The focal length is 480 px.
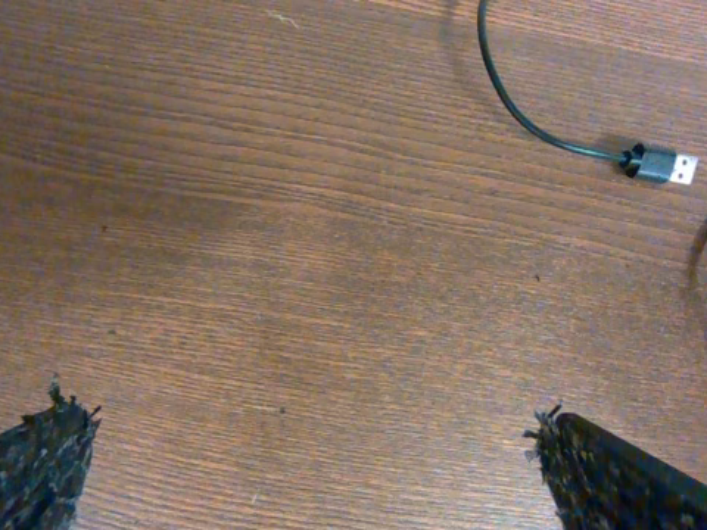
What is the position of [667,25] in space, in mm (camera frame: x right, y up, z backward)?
(155, 119, -243)

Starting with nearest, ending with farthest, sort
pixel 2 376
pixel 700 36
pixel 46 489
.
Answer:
pixel 46 489 → pixel 2 376 → pixel 700 36

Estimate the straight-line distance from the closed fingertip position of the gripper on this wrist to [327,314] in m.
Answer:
0.100

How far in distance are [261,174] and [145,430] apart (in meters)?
0.112

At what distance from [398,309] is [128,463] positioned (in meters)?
0.119

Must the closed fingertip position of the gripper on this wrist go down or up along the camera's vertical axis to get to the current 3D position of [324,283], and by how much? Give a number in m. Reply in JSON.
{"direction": "up", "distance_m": 0.026}

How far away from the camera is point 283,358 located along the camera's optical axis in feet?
0.617

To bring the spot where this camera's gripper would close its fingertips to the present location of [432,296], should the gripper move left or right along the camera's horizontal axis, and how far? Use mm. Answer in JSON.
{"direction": "right", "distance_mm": 38}

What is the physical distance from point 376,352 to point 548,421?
7.5 centimetres

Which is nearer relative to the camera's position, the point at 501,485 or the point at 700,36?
the point at 501,485

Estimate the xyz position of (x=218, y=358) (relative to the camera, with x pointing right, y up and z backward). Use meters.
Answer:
(-0.053, -0.037, -0.185)

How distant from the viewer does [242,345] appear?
0.614 feet

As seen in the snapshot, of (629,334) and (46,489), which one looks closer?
(46,489)

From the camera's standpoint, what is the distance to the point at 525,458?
0.192m

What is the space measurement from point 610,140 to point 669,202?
0.126ft

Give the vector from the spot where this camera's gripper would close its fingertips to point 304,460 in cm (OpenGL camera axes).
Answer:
(-1.3, -4.1, -8.7)

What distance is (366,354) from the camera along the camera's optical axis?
7.58 inches

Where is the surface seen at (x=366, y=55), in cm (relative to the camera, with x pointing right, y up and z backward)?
(0.5, 9.6, -21.9)

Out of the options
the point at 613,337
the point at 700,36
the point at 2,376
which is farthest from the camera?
the point at 700,36

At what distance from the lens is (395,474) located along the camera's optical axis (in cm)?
18.5

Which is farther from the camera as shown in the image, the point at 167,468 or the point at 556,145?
the point at 556,145

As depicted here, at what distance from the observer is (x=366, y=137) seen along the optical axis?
21.1cm

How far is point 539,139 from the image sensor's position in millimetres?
222

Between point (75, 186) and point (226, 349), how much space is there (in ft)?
0.304

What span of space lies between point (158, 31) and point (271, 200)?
0.312ft

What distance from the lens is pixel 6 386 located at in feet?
0.567

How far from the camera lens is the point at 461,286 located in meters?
0.203
